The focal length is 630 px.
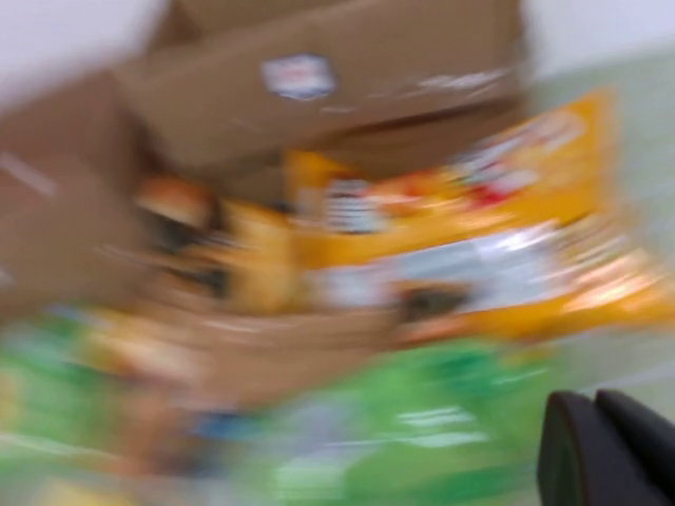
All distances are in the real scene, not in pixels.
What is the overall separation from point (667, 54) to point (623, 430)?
64.4cm

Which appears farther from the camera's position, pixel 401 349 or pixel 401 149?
pixel 401 149

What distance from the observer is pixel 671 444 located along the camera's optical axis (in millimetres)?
93

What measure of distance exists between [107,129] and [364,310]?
0.236 m

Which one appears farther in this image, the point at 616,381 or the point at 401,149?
the point at 401,149

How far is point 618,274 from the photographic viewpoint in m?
0.376

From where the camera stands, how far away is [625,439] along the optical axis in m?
0.095

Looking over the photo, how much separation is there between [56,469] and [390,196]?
291 millimetres

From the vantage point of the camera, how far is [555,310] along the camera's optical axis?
0.373m

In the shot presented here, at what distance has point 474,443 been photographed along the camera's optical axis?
0.985 ft

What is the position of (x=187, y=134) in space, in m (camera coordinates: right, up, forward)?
(-0.107, 0.096, 0.483)

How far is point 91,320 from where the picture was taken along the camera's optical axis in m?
0.523

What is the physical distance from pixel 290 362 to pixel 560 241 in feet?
0.590

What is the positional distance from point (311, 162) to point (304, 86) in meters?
0.058

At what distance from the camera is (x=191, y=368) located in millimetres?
408

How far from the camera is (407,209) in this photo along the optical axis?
41.7 centimetres

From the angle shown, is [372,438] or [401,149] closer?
[372,438]

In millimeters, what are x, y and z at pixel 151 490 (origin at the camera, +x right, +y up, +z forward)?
(-111, -144, 401)

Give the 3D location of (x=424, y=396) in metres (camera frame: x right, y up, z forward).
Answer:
(0.047, -0.066, 0.309)

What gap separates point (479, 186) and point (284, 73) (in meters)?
0.156

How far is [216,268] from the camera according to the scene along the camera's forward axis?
0.458 metres
